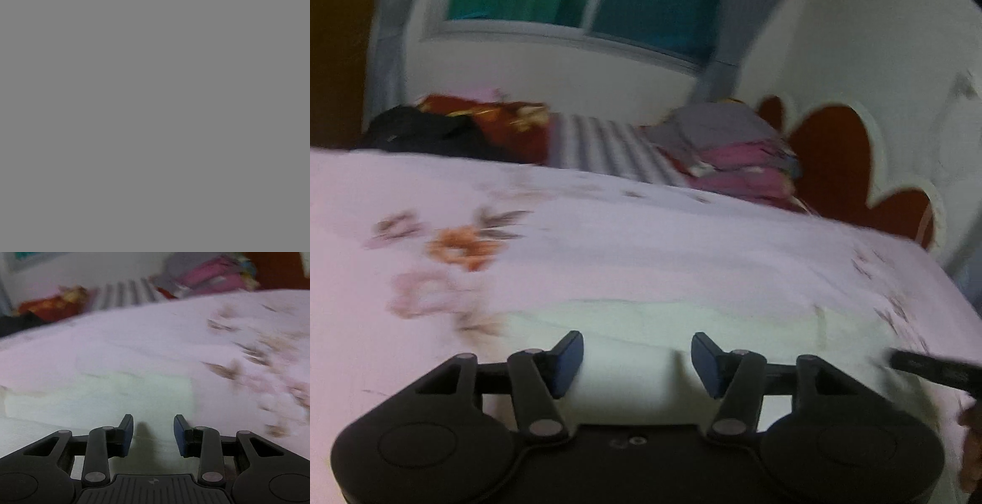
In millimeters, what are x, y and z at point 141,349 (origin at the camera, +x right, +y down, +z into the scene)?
(-18, -39, 273)

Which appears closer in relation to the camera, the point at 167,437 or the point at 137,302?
the point at 167,437

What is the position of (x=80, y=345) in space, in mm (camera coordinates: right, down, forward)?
(-117, -52, 298)

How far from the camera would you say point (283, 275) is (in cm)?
85.6

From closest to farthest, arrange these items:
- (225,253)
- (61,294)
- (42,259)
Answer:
(225,253) → (61,294) → (42,259)

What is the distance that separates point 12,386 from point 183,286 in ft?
3.561

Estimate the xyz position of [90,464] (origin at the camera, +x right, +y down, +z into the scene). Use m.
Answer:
(-0.023, 0.032, 0.065)

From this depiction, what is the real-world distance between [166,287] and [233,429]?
125.0 cm

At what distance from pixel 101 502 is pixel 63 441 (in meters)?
0.045

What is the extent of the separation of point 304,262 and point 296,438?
1.031 m

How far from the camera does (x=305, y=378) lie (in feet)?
0.658

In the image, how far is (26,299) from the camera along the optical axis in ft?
4.793

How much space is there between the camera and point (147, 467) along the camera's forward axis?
148 millimetres

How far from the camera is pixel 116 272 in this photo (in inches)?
59.50

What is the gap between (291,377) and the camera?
20.6 centimetres

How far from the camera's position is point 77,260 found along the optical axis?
54.60 inches

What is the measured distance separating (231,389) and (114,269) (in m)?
1.648

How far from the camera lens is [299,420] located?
0.537 feet

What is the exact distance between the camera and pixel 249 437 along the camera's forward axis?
0.273 ft

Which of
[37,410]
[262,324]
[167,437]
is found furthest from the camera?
[262,324]

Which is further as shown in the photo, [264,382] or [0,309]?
[0,309]

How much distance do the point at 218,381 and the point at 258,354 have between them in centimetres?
8.0

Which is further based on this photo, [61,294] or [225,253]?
[61,294]
